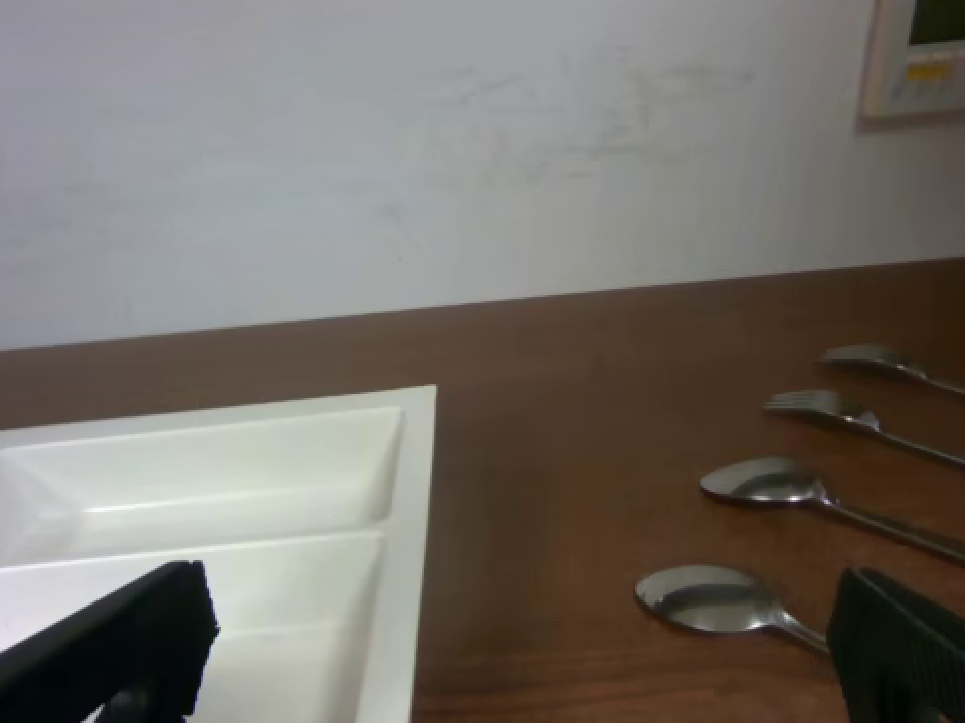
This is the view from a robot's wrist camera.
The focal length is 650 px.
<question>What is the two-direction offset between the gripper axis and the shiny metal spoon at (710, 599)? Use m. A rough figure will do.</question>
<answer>right: 0.09m, then down: 0.16m</answer>
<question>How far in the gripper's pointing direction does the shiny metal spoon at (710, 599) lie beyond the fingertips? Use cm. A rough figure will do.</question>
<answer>about 16cm</answer>
